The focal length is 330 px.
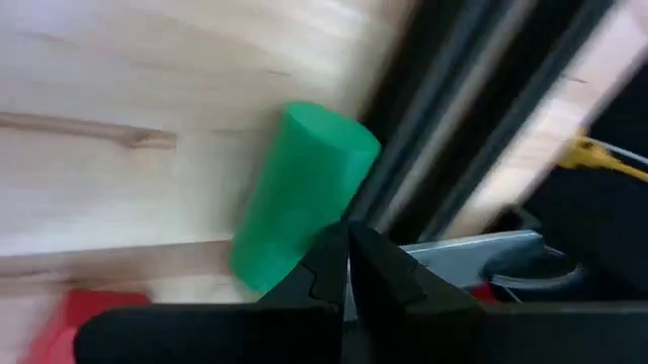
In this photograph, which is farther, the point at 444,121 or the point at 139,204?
the point at 444,121

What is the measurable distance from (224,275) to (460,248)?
13.1cm

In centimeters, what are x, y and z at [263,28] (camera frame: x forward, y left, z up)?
(9.2, 1.6, 4.3)

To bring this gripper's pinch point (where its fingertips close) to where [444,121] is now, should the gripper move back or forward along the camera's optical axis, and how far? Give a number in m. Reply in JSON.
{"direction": "forward", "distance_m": 0.028}

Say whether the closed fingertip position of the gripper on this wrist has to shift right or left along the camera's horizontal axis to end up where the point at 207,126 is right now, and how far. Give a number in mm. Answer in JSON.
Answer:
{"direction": "left", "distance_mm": 46}

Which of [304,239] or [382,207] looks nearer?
[304,239]

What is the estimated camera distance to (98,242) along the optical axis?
4.29 inches

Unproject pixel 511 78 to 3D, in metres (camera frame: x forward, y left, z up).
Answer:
(0.139, -0.081, 0.044)

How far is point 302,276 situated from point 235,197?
6.4 centimetres

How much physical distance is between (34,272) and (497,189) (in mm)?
238

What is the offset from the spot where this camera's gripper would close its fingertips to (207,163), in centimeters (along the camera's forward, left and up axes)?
(0.0, 4.9, 2.5)

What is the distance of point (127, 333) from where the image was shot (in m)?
0.034

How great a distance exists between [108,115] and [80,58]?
16 mm

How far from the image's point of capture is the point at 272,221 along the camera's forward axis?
4.31 inches

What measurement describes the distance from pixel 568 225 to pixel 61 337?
31.2 cm

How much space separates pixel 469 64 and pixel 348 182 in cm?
6.5

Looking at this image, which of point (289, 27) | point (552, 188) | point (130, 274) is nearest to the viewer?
point (289, 27)

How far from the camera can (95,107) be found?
0.279 ft

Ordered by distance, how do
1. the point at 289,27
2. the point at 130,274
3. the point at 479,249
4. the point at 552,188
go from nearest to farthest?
1. the point at 289,27
2. the point at 130,274
3. the point at 479,249
4. the point at 552,188

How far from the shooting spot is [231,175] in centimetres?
11.7

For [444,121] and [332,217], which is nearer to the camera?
[332,217]

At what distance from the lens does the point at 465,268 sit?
20.4 cm

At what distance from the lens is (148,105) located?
0.297 ft

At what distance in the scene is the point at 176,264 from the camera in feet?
0.427

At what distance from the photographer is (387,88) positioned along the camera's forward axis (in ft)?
0.397

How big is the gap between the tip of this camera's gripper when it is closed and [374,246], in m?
0.026

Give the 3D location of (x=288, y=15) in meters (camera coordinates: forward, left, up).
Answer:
(0.093, 0.009, 0.047)
